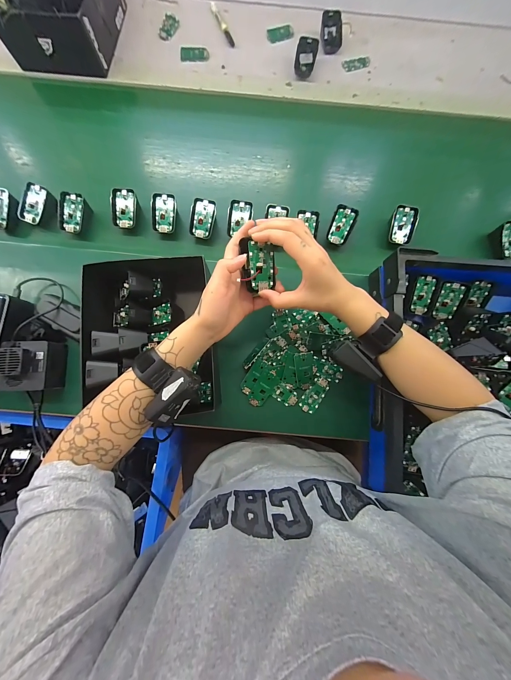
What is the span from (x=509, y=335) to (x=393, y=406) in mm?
215

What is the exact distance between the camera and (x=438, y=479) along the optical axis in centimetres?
28.0

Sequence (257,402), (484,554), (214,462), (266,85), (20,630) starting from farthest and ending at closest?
(266,85), (214,462), (257,402), (484,554), (20,630)

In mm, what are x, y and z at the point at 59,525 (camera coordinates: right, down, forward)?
(-175, 165, 214)

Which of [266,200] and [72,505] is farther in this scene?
[266,200]

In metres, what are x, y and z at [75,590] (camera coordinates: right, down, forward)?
(-0.136, 0.190, 0.182)

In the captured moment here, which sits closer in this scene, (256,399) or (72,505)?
(72,505)

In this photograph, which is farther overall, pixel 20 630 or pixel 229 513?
pixel 229 513

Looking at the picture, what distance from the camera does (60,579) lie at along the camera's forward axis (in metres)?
0.182

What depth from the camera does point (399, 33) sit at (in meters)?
0.608

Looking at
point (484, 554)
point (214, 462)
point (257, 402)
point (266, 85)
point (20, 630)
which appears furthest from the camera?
point (266, 85)

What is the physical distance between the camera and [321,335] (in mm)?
419

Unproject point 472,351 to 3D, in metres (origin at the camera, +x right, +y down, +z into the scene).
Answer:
(0.341, 0.018, 0.378)

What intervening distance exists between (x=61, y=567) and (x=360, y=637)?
22.1 cm

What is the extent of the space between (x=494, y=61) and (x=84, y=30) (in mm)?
910

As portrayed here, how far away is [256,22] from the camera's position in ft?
1.888

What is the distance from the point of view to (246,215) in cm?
44.6

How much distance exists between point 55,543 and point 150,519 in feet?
0.803

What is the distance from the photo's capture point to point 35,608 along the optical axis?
166 mm

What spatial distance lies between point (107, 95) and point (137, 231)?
418 mm

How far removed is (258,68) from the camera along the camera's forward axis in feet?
1.790

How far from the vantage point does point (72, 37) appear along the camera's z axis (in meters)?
0.468

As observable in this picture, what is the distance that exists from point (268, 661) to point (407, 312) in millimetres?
445
